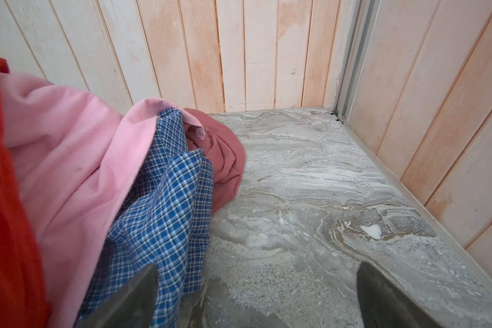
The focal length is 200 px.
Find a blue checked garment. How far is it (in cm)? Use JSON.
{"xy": [158, 233], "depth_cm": 12.6}
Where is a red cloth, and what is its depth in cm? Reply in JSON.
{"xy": [22, 323], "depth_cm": 10.4}
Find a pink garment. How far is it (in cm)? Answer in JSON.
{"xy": [79, 148], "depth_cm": 18.2}
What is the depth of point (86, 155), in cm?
18.1
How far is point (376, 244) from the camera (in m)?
0.215
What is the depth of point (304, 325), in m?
0.164
